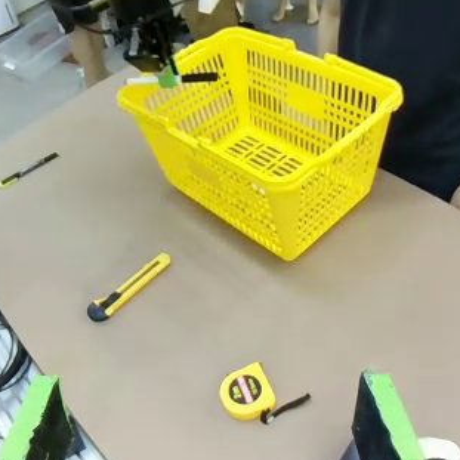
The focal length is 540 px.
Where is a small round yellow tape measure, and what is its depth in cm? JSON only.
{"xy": [246, 394], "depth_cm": 60.0}
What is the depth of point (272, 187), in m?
0.589
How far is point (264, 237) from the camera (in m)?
0.735
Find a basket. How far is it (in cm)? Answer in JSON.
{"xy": [275, 142], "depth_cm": 91.5}
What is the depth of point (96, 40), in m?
2.594
